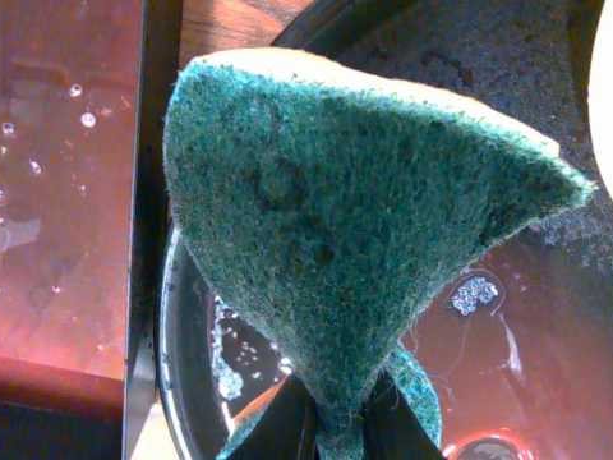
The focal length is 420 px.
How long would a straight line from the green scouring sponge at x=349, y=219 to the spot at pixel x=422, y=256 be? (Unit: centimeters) Around 1.3 centimeters.
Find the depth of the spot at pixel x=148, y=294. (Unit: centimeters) Around 16.5 centimeters.
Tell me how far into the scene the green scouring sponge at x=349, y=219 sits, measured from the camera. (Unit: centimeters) Around 6.1 centimeters.
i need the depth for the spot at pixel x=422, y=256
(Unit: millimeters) Around 63 millimeters.
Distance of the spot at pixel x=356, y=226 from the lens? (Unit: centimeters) Around 6.1 centimeters.
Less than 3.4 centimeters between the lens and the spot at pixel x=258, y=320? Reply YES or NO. NO.
